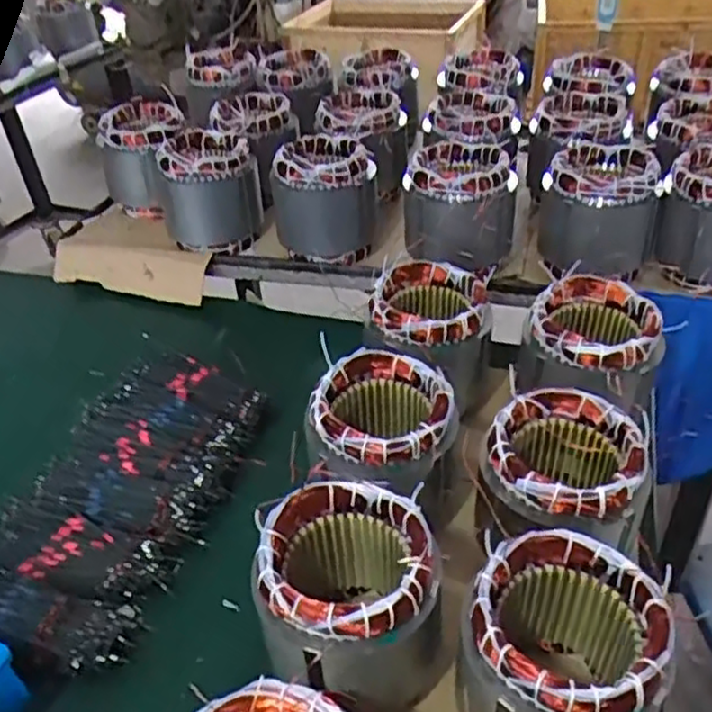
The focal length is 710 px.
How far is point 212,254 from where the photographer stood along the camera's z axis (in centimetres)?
114.9

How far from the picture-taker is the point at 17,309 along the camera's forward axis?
1.206m

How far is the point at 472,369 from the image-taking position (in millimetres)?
862

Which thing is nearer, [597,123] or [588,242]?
[588,242]

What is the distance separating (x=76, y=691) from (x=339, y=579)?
26.6 centimetres

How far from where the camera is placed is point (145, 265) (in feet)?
3.868

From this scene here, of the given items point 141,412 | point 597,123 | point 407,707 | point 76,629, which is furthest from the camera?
point 597,123

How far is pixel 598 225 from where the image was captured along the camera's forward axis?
984 millimetres

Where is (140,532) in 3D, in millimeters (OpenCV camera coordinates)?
(-231, 189, 768)

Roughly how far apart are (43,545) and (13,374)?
360mm

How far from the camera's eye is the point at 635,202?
952mm

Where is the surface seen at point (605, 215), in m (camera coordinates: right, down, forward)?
(0.336, -0.189, 0.956)

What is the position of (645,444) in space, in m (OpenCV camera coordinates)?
(0.262, 0.080, 0.642)

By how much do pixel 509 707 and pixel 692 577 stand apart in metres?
1.145

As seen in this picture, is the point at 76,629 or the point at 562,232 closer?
the point at 76,629

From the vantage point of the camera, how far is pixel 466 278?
2.904 ft

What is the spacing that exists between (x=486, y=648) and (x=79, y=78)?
8.368 ft

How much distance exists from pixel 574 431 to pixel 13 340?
85.2 centimetres

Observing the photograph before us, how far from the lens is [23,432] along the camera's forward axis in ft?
3.138

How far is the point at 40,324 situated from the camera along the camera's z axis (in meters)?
1.132

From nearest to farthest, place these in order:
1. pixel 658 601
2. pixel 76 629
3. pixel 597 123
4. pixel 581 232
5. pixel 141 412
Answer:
pixel 658 601, pixel 76 629, pixel 141 412, pixel 581 232, pixel 597 123

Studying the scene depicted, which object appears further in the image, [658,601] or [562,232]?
[562,232]

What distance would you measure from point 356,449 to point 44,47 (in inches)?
82.93
